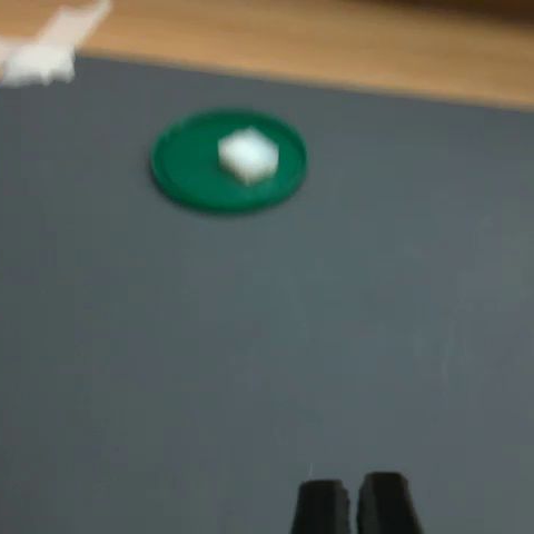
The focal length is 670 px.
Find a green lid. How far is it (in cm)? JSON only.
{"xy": [186, 179], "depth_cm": 36.7}
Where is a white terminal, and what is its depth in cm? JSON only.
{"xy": [246, 155], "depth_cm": 37.2}
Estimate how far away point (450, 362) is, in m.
0.300
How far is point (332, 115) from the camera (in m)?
0.425
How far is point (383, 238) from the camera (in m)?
0.351
